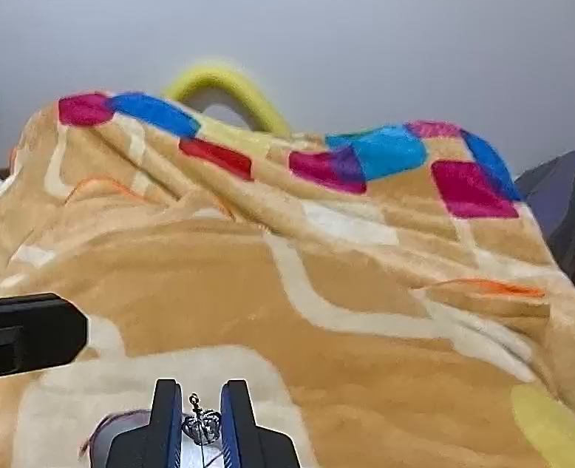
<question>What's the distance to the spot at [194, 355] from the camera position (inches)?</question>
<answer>10.4</answer>
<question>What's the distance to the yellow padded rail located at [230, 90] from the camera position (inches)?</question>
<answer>51.7</answer>
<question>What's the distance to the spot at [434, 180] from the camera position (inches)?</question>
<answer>23.7</answer>
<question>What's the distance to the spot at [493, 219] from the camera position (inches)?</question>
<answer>21.4</answer>
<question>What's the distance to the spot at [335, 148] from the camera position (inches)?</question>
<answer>27.9</answer>
